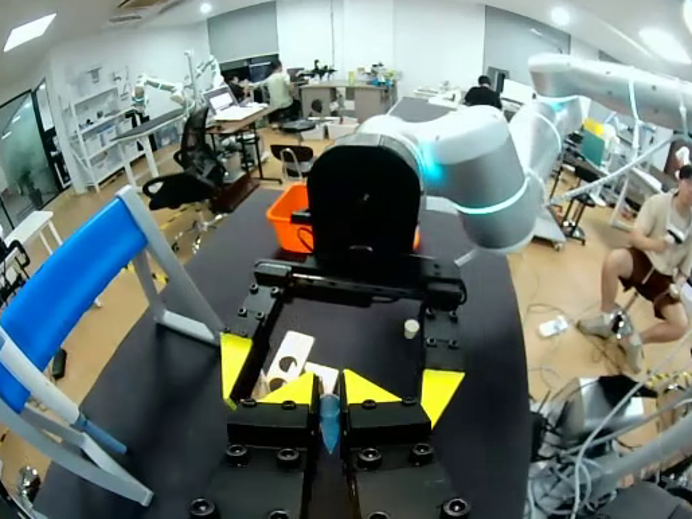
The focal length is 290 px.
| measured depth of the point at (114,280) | 156.7 cm |
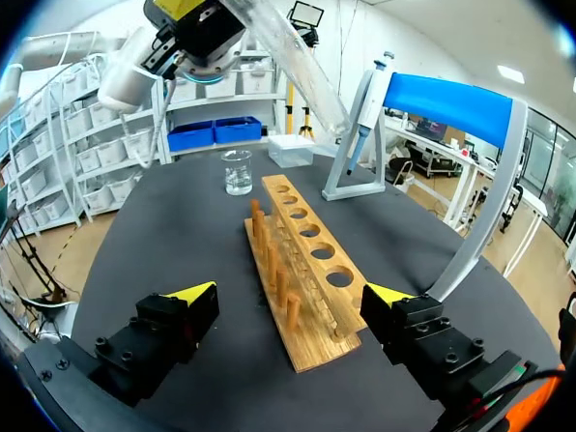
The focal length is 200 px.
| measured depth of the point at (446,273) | 18.2 cm |
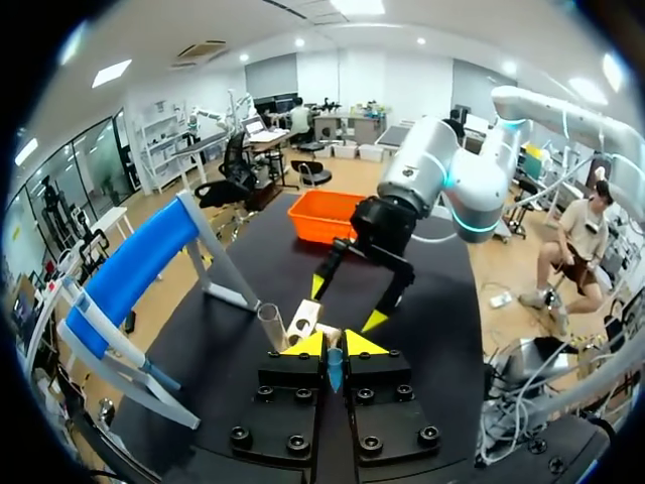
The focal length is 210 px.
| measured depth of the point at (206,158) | 401.6 cm |
